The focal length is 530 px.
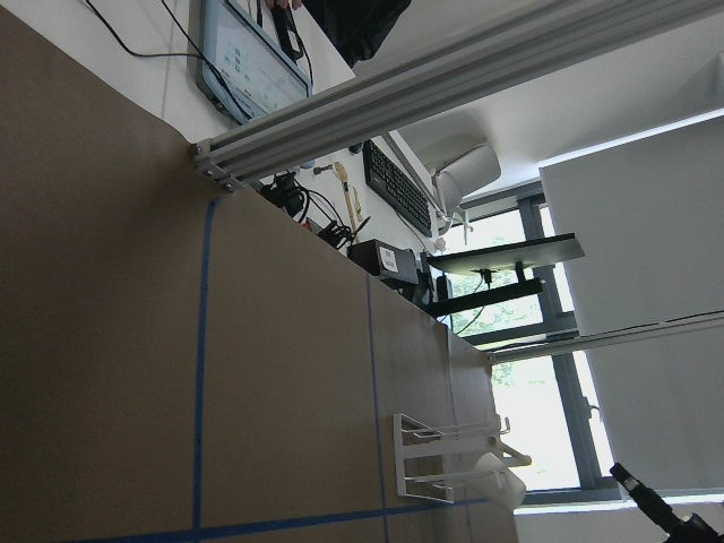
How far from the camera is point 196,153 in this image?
1.928ft

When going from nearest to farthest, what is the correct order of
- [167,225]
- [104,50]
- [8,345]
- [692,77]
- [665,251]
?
[8,345]
[167,225]
[104,50]
[692,77]
[665,251]

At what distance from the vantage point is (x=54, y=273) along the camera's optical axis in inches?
16.39

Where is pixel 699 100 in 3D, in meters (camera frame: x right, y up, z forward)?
(1.592, 0.825, 2.472)

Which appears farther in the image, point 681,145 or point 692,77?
point 681,145

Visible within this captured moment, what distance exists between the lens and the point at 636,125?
2.625 meters

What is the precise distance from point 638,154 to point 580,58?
8.326 feet

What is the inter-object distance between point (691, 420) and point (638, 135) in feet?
4.610

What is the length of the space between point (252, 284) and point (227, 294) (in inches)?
1.98

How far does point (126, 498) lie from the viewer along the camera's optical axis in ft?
1.401

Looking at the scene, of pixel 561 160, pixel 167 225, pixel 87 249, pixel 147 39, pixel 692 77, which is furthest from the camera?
pixel 561 160

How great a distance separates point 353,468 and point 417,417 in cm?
27.8

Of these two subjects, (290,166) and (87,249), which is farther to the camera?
(290,166)

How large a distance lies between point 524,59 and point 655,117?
254.8cm

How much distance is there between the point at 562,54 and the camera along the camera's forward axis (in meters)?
0.464

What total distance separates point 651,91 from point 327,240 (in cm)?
213.6

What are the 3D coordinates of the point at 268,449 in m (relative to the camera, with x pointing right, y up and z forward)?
(-0.107, -0.199, 0.599)

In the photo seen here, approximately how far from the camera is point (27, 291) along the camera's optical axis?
0.394m

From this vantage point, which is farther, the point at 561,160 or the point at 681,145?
the point at 561,160

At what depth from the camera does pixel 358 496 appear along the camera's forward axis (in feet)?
2.446

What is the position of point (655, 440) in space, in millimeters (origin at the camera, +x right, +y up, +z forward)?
(1312, -744, 2350)

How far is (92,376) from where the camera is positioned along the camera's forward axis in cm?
42.5

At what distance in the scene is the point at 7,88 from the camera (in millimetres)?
413
